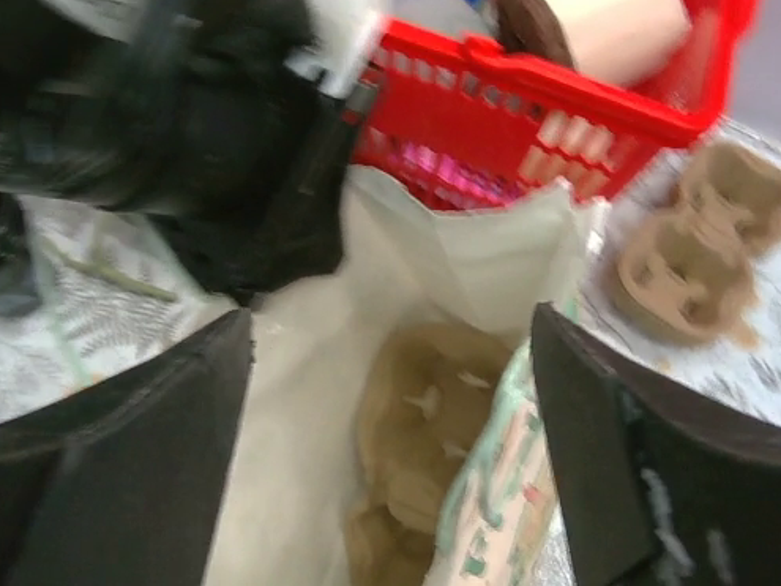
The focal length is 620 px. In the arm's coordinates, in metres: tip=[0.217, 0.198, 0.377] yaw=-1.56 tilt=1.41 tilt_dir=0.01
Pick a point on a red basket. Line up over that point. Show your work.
Red basket: at (475, 125)
Where the gripper would land: (367, 518)
Error right in the picture ≈ 0.067 m
Error up in the picture ≈ 0.237 m
Picture right, in the arm's axes = (cos(yaw), sin(yaw)) = (cos(-1.56), sin(-1.56)) = (0.011, -1.000)
Picture up, in the arm's axes = (-sin(yaw), cos(yaw)) = (1.000, 0.011)
Move = error right * picture right + error up * picture up = 0.067 * (0.011, -1.000) + 0.237 * (1.000, 0.011) = (0.238, -0.064) m
New position = tip + move = (0.217, 0.198) + (0.238, -0.064) = (0.455, 0.134) m
Distance to move = sqrt(0.238^2 + (-0.064)^2) = 0.246 m
Lined up already (within 0.02 m)? 0.246 >= 0.02, so no
